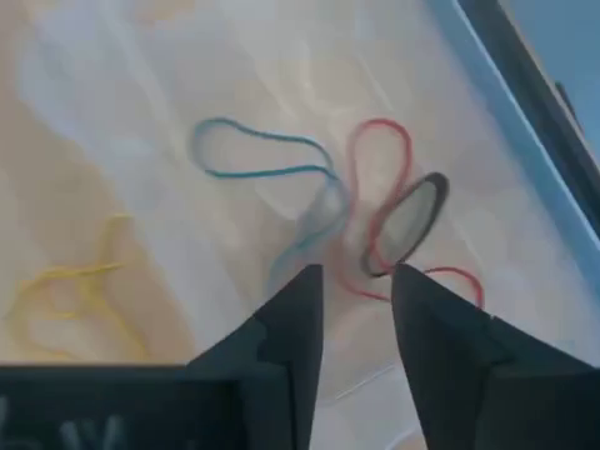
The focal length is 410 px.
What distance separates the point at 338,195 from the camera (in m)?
0.213

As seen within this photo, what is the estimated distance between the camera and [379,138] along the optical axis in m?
0.216

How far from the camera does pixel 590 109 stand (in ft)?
0.699

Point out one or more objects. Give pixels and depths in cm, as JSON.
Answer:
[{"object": "bin", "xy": [576, 238], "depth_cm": 21.0}]

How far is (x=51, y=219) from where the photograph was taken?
215 mm

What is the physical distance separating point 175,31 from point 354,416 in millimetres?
225

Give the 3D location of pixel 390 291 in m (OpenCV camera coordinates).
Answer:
(0.047, 0.035, 0.210)

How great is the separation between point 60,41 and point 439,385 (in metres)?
0.248

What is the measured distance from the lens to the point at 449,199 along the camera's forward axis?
0.701ft

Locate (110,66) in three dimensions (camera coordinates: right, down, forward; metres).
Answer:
(-0.101, -0.085, 0.220)

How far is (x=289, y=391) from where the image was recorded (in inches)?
2.82

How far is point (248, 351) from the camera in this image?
0.207ft

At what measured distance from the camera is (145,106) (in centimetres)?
21.8

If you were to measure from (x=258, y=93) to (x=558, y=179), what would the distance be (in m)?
0.168

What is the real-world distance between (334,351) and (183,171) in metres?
0.122
